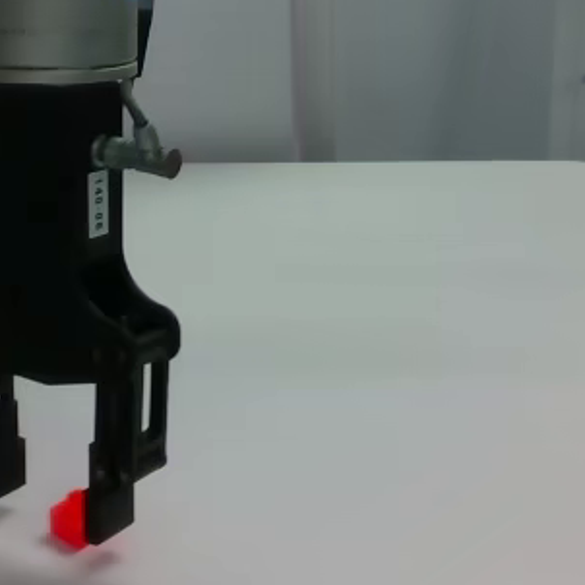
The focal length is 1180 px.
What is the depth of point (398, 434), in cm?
44.5
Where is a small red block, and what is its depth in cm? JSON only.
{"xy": [70, 518], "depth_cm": 38.7}
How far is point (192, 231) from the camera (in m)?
0.664
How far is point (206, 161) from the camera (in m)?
0.819
